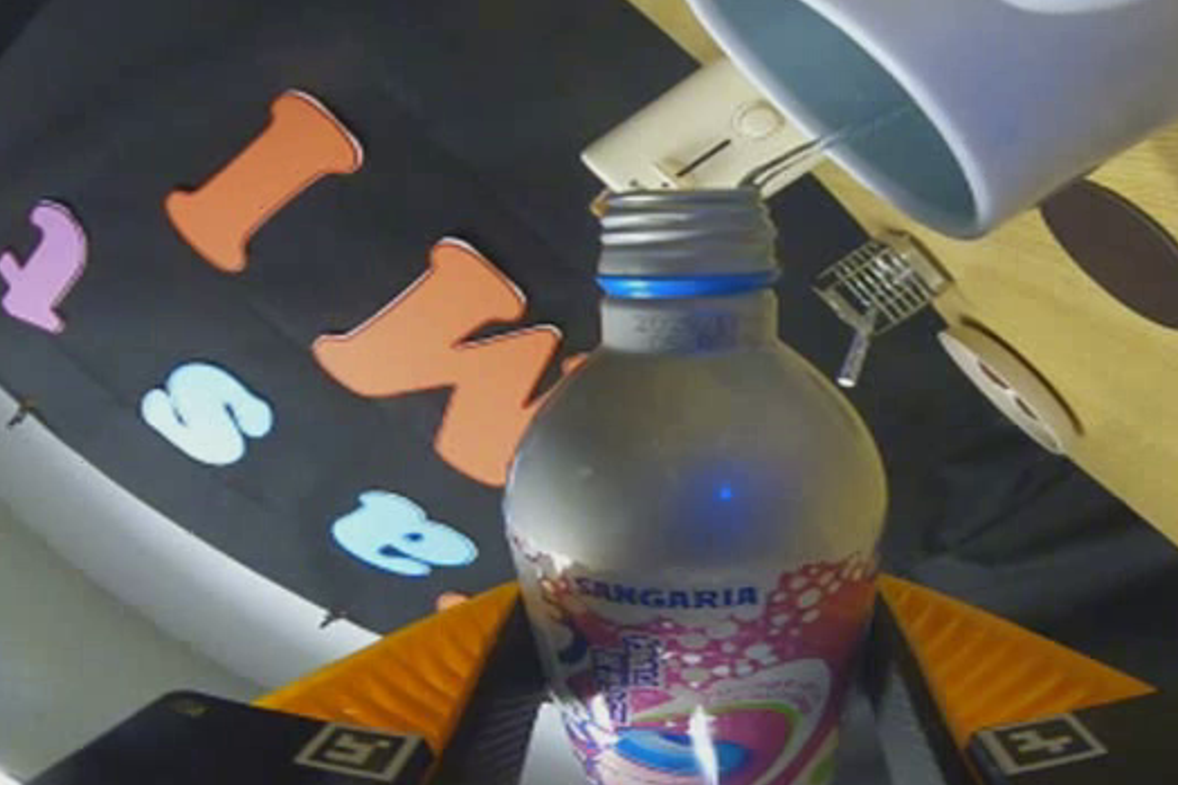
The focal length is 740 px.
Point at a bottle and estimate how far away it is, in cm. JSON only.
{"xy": [693, 504], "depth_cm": 9.5}
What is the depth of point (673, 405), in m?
0.101
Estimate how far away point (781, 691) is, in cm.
10.3
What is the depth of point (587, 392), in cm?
10.7
